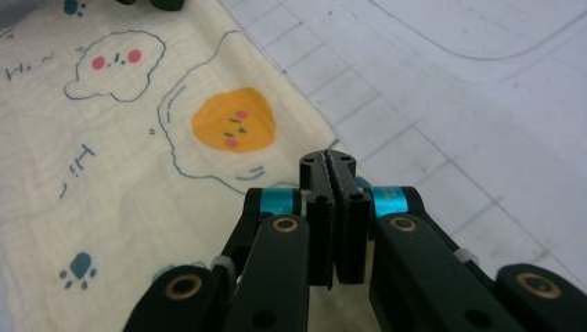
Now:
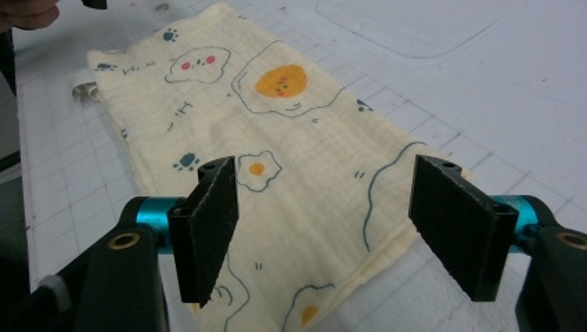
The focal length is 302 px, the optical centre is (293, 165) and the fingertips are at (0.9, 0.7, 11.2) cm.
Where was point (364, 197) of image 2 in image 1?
out of view
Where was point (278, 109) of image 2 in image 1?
[225, 177]
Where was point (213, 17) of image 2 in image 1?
out of view
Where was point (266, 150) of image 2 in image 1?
[197, 260]
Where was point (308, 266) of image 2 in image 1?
out of view
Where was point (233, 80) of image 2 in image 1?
[161, 102]
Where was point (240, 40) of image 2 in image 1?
[183, 26]
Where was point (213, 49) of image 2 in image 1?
[142, 36]
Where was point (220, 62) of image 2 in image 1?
[148, 64]
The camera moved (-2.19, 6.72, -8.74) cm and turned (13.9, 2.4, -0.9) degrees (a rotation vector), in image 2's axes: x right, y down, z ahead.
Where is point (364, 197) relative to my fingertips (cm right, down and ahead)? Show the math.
In image 1: out of view, so can't triangulate
Depth by eye ≈ 15.0 cm
Right of the camera = (x - centre x) × depth / focal length = (364 - 293) × 15.0 / 302 = 3.5 cm
Down from the camera = (y - centre y) × depth / focal length = (197 - 165) × 15.0 / 302 = 1.6 cm
From the fingertips = (right, down, depth) - fingertips = (3.5, 1.6, 15.0) - (0.9, 0.7, 11.2) = (2.6, 0.9, 3.8) cm
If I closed now, would that point be between the fingertips? no
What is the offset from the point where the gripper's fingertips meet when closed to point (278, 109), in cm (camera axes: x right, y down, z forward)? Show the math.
In image 1: (225, 177)
Lens distortion: small
With the camera's turn undone = (225, 177) rotated by (-13.9, -2.4, 0.9) degrees = (208, 252)
Shift in y = 252 - 109 = 143 px
Pixels from centre = 252 - 165 = 87 px
Depth = (focal length × move down - pixels from centre × move ahead) / shift = (302 × 6.72 - 87 × (-8.74)) / 143 = (2029.44 - (-760.38)) / 143 = 2789.82 / 143 = 19.5 cm
Right of the camera = (x - centre x) × depth / focal length = (278 - 293) × 19.5 / 302 = -1.0 cm
Down from the camera = (y - centre y) × depth / focal length = (109 - 165) × 19.5 / 302 = -3.6 cm
From the fingertips = (right, down, depth) - fingertips = (-1.0, -3.6, 19.5) - (0.9, 0.7, 11.2) = (-1.9, -4.3, 8.3) cm
If I closed now, would that point be between the fingertips? no
